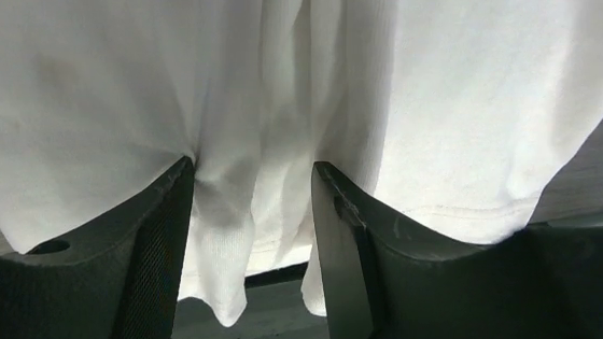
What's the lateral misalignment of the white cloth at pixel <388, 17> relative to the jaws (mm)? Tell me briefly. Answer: Something like 41 mm to the right.
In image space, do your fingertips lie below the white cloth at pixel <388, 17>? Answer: Yes.
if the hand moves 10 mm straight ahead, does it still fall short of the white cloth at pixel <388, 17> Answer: yes
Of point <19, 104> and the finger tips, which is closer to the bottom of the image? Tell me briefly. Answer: The finger tips are closer to the bottom edge than point <19, 104>.
